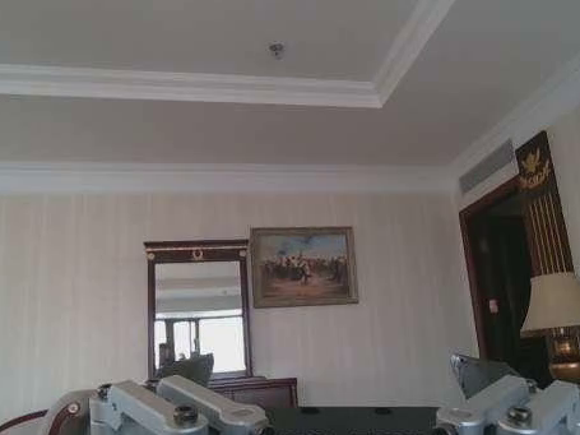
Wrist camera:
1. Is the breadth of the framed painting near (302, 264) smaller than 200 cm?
Yes
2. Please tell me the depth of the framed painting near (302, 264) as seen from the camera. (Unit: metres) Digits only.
3.774
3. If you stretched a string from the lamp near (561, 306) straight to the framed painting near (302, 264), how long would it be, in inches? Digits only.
71.3
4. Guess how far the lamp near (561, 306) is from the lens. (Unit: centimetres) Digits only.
260.3
